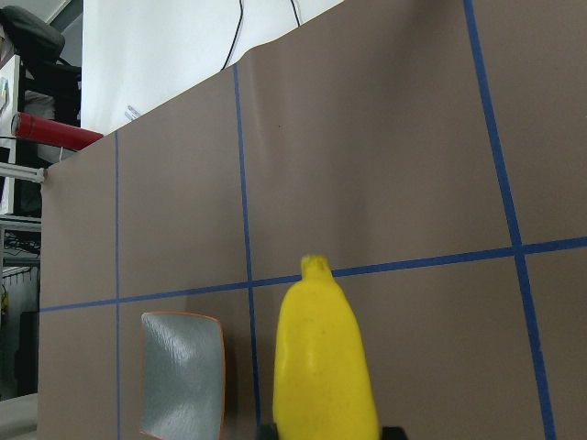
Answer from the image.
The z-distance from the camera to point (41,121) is 112.5 cm.
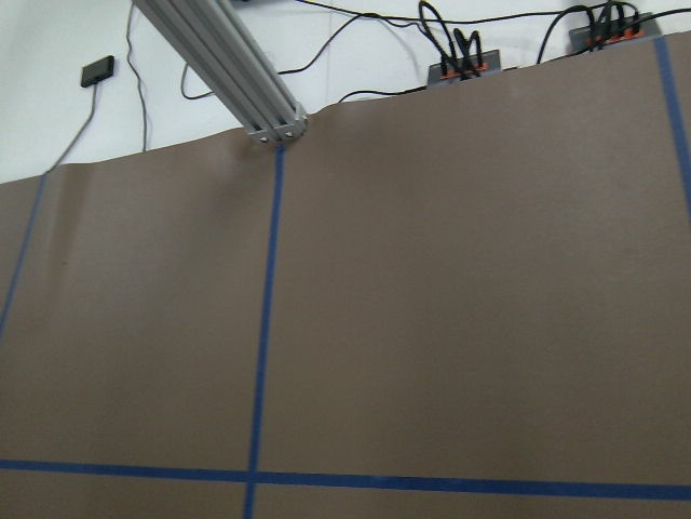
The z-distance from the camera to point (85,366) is 58.7 cm.
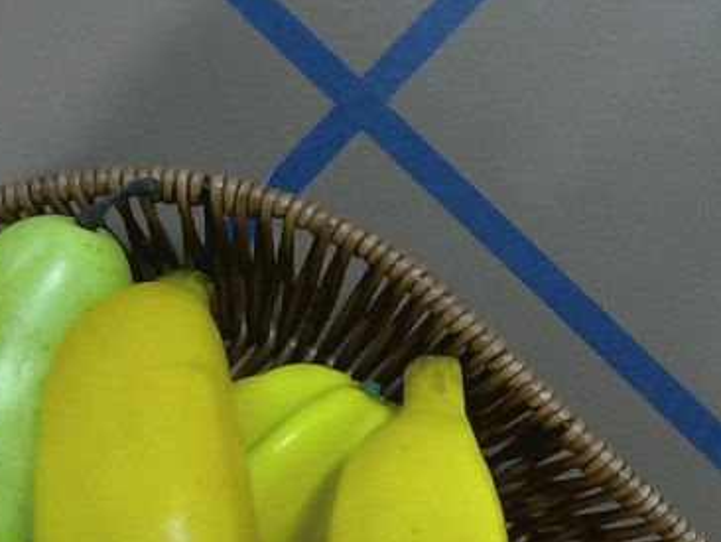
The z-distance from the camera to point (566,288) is 25.2 cm.
